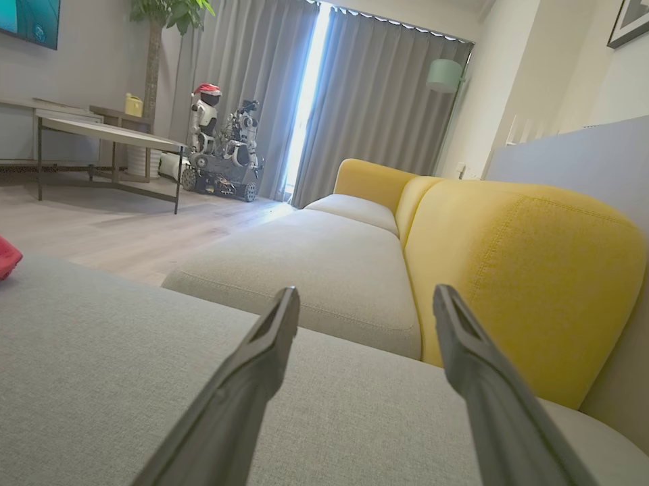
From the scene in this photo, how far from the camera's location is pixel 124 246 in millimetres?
1649

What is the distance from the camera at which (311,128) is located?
3.811 m

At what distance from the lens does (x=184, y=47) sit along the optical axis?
3.903 metres

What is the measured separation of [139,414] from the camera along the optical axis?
280mm

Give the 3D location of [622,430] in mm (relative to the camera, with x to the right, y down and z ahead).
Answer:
(502, 317, 474)

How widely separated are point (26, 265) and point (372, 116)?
11.781 feet

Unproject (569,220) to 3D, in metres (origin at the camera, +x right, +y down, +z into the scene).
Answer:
(0.408, -0.040, 0.516)

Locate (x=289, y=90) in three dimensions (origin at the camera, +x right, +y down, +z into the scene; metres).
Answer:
(-0.371, -1.639, 3.789)

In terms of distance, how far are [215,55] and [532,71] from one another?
3.335 metres

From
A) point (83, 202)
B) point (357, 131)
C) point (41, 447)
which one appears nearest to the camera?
point (41, 447)

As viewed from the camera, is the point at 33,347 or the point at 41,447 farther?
the point at 33,347

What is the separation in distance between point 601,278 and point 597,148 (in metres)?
0.499

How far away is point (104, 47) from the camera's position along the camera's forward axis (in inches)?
117.35

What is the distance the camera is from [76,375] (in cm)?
31.0

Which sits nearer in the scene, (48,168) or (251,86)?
(48,168)

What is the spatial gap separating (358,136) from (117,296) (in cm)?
355.8

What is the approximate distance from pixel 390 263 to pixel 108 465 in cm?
91.0

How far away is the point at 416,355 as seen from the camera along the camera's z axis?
670 mm

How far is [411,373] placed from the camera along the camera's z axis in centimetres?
43.2

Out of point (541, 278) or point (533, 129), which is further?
point (533, 129)

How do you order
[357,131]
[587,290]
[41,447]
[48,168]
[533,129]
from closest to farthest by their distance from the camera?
[41,447] → [587,290] → [533,129] → [48,168] → [357,131]

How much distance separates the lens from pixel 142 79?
11.381 feet

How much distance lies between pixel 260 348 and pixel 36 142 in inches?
115.19
